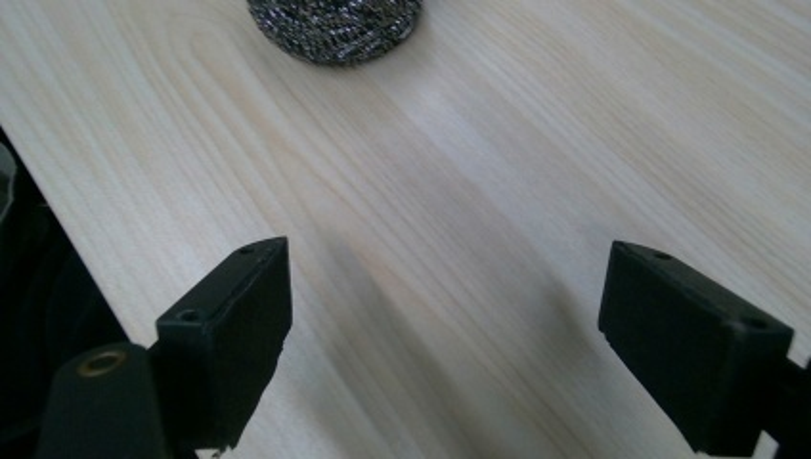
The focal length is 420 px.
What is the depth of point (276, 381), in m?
0.114
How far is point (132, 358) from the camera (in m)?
0.058
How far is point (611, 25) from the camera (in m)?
0.137
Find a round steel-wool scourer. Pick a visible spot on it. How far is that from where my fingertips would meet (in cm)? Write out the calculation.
Where the fingertips would meet: pixel (437, 253), depth ≈ 11.2 cm
Round steel-wool scourer: pixel (333, 33), depth ≈ 12.3 cm
Ahead = object depth - fingertip depth = 12.3 - 11.2 = 1.1 cm
Right of the fingertips ≈ -3.0 cm
Down from the fingertips ≈ -6.5 cm
Distance = √(ahead² + right² + down²) = √(1.1² + (-3.0)² + (-6.5)²) = 7.2 cm
